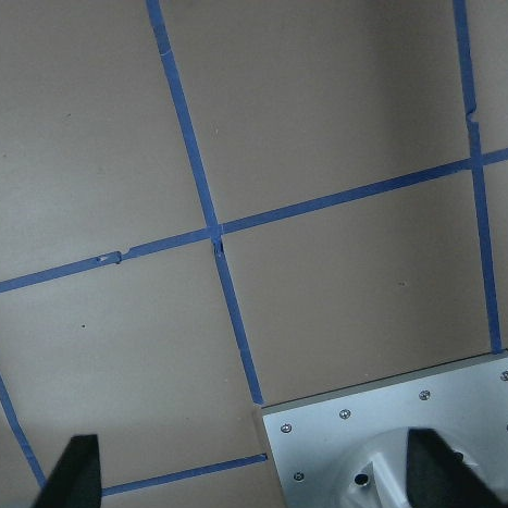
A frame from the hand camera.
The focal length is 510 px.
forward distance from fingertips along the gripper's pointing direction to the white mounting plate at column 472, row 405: 0.333m
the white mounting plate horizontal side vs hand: right
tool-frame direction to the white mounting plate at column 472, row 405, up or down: down
